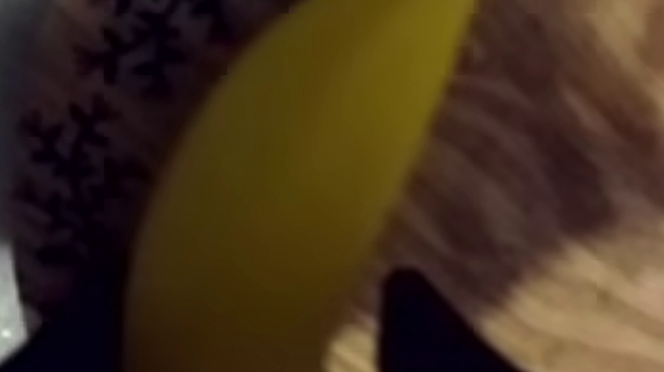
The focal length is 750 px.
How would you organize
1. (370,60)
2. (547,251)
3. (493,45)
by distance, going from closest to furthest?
(370,60)
(493,45)
(547,251)

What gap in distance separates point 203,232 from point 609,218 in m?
0.090

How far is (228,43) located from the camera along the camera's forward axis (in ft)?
0.371

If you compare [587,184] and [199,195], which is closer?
[199,195]

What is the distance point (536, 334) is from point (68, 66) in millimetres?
113

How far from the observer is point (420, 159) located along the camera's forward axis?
0.443 ft

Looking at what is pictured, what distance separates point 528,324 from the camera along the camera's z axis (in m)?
0.159

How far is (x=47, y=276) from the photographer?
0.128 metres

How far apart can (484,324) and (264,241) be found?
76 mm

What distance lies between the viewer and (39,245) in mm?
125

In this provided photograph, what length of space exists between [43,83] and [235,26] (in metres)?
0.032

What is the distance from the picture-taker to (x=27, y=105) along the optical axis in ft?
0.366

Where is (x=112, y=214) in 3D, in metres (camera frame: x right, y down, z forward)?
(-0.037, 0.005, 0.124)

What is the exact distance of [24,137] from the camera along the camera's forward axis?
11.4cm

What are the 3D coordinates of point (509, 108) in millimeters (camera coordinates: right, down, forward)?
(32, -14, 133)

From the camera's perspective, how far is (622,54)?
0.130 meters

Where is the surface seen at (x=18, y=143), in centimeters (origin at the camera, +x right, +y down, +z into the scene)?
(-5.1, -0.6, 11.5)

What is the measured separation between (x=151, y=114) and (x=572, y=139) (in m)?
0.078

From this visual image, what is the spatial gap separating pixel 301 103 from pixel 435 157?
4.7cm

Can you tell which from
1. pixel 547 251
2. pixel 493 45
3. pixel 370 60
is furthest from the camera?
pixel 547 251

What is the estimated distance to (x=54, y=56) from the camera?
108mm

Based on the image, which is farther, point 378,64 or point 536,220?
point 536,220
